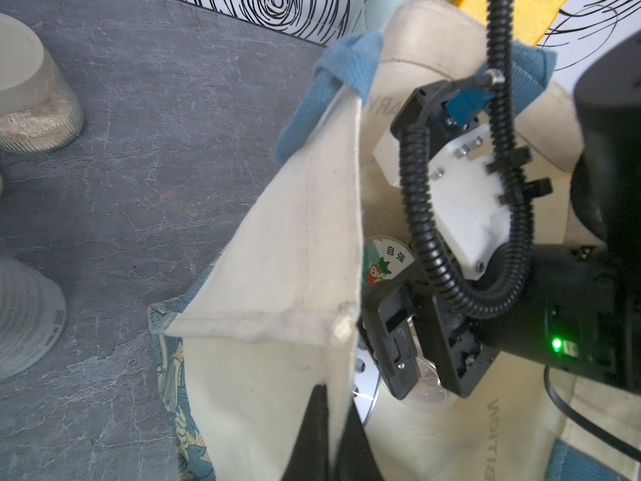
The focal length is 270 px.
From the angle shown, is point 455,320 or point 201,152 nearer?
point 455,320

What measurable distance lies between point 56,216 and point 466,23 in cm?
35.6

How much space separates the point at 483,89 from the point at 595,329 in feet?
0.34

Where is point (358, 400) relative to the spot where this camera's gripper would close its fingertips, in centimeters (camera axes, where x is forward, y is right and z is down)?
(13.7, 3.0, 7.9)

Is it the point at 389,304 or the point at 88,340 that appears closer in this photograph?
the point at 389,304

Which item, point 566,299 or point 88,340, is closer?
point 566,299

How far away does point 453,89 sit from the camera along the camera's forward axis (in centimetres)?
12.6

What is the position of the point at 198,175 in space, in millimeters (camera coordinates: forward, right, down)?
(312, -138, -69)

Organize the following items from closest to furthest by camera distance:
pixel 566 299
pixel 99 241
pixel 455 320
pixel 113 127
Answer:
pixel 566 299 → pixel 455 320 → pixel 99 241 → pixel 113 127

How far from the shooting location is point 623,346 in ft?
0.30

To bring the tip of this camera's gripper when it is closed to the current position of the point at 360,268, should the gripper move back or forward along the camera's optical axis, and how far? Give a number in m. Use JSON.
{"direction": "back", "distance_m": 0.026}

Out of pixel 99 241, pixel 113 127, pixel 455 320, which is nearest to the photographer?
pixel 455 320

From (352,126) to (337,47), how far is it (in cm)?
2.7

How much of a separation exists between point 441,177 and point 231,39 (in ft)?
1.32

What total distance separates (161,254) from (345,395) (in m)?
0.26

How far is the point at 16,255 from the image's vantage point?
9.40 inches

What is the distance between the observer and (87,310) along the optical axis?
241 mm

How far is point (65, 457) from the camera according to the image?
0.21m

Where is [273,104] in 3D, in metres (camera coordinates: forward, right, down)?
(0.378, -0.065, -0.176)

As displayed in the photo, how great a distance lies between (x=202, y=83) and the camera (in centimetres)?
35.3

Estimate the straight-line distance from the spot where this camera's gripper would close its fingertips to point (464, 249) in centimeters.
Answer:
8.9

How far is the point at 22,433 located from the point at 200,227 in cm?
19.5

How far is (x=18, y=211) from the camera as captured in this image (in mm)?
249

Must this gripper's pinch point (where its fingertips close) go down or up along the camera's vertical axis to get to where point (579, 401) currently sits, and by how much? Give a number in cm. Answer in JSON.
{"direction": "down", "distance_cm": 4.9}

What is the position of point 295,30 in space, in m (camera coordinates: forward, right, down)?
(0.463, -0.042, -0.334)

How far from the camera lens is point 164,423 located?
0.757ft

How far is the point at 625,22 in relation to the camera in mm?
471
